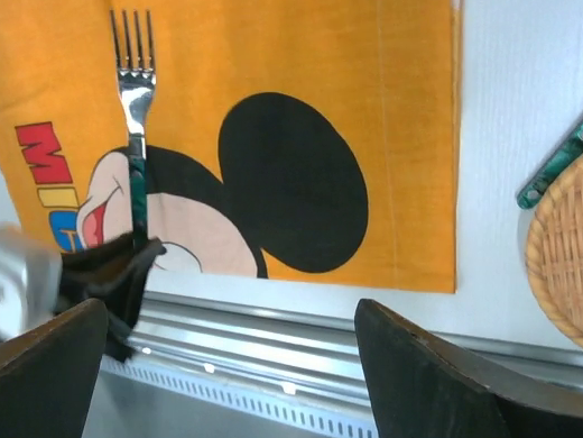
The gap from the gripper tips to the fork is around thirty-three centimetres.
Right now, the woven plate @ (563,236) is twenty-five centimetres from the gripper tips.
